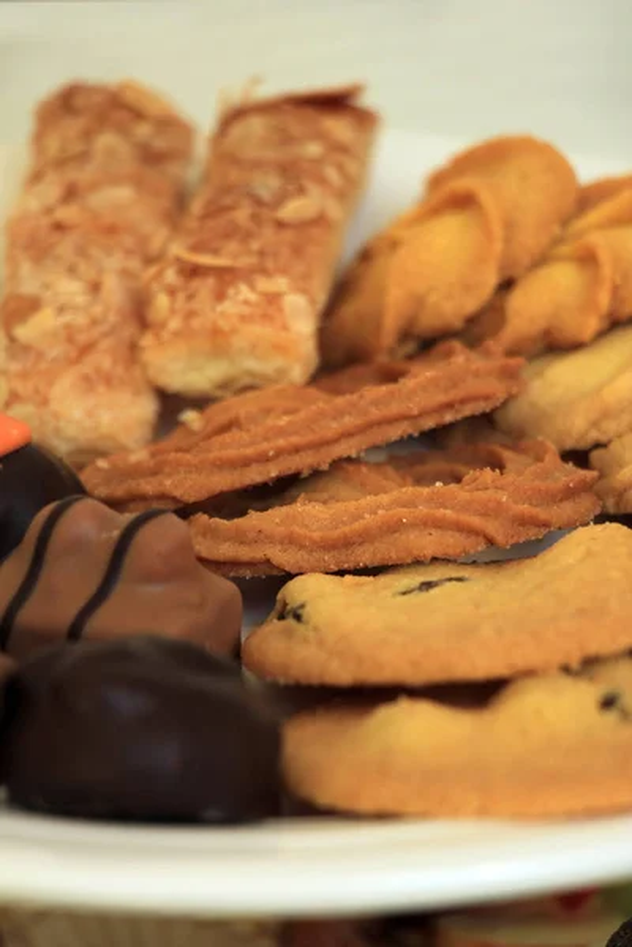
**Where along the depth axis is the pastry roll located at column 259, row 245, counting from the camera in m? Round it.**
About 0.28 m from the camera.

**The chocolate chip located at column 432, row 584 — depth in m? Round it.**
Approximately 0.22 m.

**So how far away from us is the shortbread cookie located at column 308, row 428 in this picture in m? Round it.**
Roughly 0.25 m.

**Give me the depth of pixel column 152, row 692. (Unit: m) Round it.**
The camera is 0.19 m from pixel column 152, row 692.

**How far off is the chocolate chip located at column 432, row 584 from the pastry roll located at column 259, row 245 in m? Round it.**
approx 0.08 m

